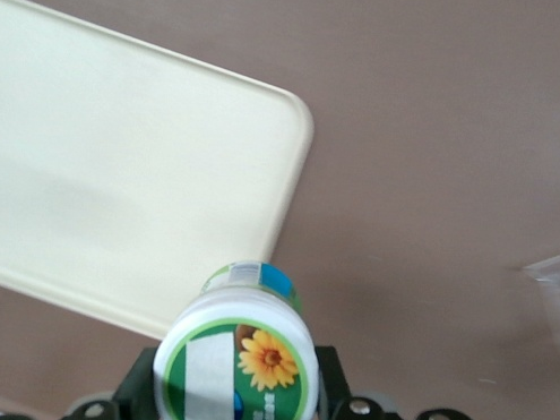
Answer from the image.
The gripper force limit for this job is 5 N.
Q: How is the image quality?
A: Slightly soft and grainy
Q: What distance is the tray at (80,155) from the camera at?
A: 40.6 centimetres.
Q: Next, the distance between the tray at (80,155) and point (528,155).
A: 41.4 centimetres.
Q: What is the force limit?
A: The gripper force limit is 5 N.
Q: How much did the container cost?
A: Can't tell from the photo
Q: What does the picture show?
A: A black gripper is at a white container with a green flower label, beside a cream tray on a brown surface.
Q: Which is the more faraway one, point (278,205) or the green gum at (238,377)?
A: Point (278,205).
